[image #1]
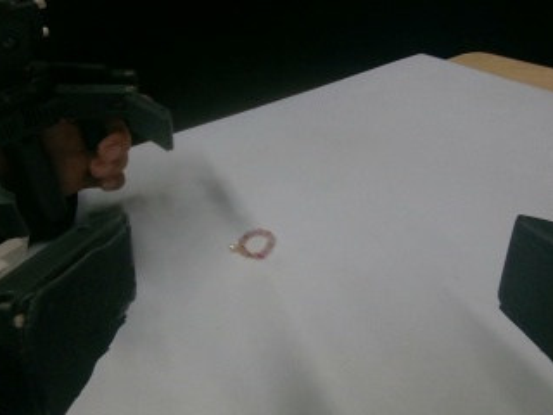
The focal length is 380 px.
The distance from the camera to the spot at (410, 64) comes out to 49 cm.
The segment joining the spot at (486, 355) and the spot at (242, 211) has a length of 19 cm.
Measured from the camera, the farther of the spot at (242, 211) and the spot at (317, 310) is the spot at (242, 211).
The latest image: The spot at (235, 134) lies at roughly 41 cm from the camera.
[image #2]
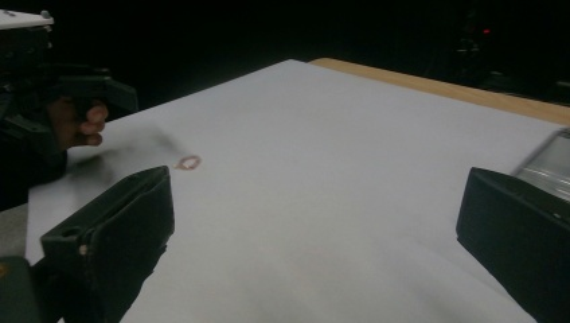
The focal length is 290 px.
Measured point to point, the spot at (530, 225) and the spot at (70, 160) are 47 cm apart.
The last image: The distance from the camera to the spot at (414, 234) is 22 cm.
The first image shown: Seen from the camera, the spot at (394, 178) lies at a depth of 30 cm.
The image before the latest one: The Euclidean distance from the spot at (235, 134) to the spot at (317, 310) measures 25 cm.
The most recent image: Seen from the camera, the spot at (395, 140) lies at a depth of 34 cm.
